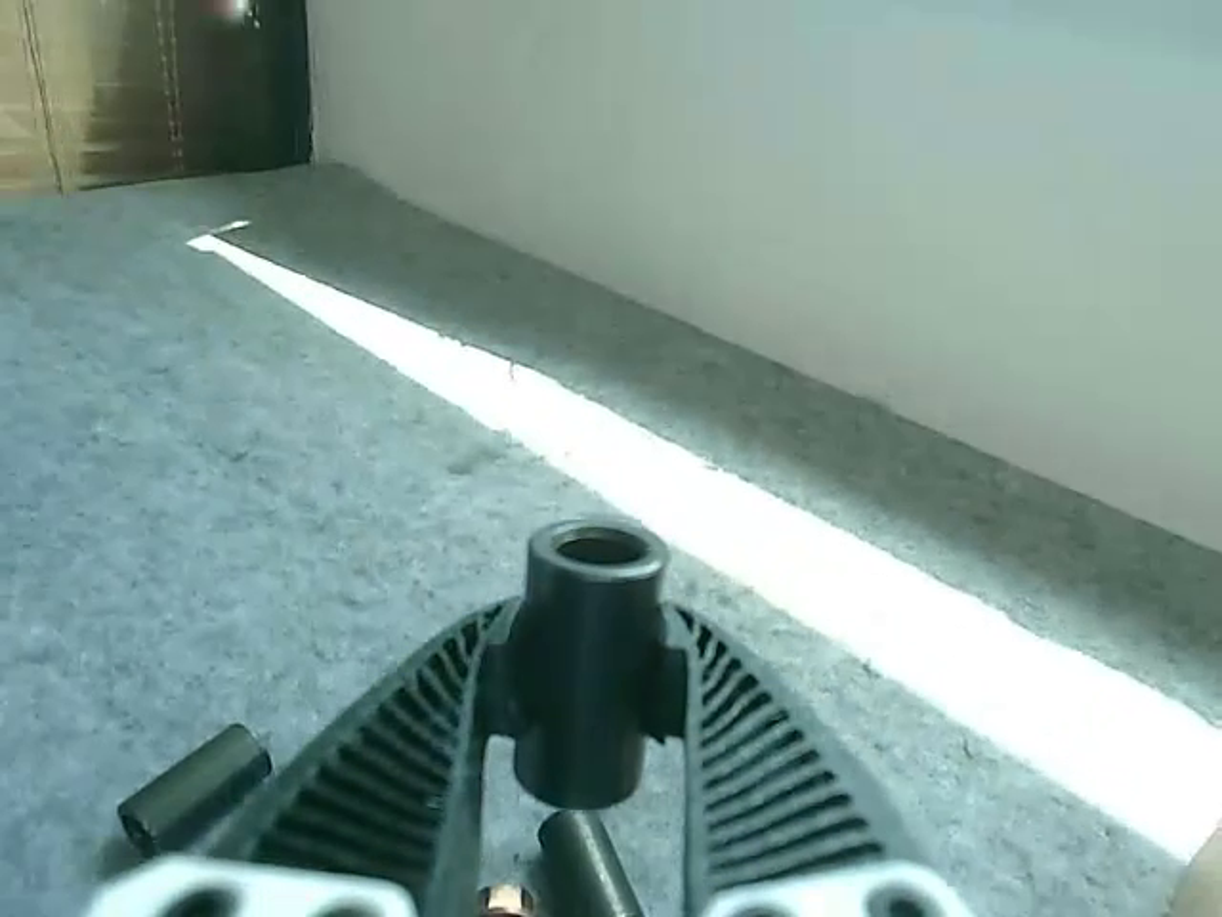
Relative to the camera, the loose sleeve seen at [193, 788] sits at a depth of 224 mm.
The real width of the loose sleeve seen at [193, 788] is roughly 18 mm.
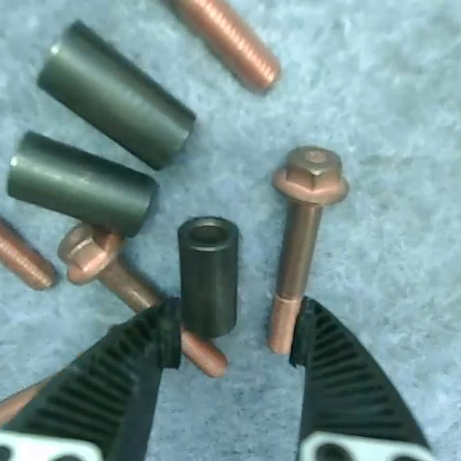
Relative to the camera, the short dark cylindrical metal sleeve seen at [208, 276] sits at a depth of 123 mm.
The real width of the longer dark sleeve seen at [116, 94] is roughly 17 mm.
